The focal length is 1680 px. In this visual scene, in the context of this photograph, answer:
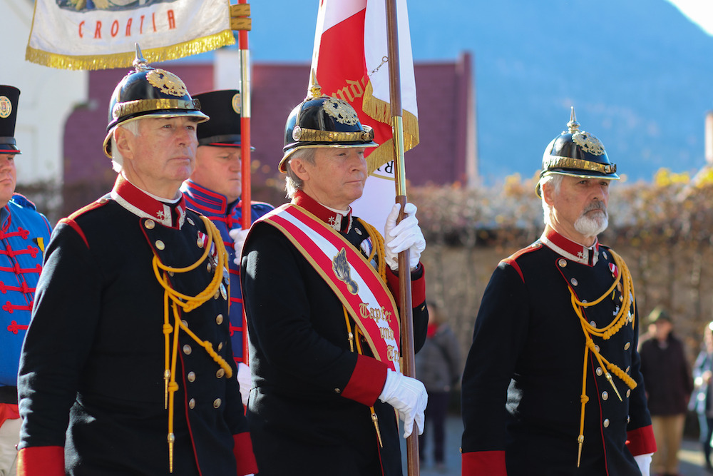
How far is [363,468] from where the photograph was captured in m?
5.79

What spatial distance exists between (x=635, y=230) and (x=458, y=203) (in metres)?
2.95

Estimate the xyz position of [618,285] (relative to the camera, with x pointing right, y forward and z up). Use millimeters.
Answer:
(1119, 7164, -201)

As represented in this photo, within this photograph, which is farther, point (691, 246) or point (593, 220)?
point (691, 246)

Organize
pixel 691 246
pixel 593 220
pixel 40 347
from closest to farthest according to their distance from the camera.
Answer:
pixel 40 347 < pixel 593 220 < pixel 691 246

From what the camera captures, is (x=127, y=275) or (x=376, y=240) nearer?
(x=127, y=275)

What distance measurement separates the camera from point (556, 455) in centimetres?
650

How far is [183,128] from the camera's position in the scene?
18.0 feet

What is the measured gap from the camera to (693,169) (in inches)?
1011

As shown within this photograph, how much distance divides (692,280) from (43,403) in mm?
20302

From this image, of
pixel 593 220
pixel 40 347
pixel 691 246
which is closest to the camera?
pixel 40 347

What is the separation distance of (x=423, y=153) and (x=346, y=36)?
87.5 ft

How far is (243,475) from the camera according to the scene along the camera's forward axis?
5492 mm

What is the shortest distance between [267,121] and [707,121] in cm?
1484

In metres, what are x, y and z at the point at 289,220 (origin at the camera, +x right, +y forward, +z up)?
(-0.24, 6.07, 0.06)

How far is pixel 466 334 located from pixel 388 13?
1936 centimetres

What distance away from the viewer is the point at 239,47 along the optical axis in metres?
7.85

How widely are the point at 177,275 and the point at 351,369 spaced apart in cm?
68

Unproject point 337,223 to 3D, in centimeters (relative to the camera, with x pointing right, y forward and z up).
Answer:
(-7, 630, 6)

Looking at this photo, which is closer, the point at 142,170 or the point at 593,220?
the point at 142,170

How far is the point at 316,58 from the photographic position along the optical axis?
809 centimetres

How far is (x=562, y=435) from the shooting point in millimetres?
6559

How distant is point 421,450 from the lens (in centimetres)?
1839
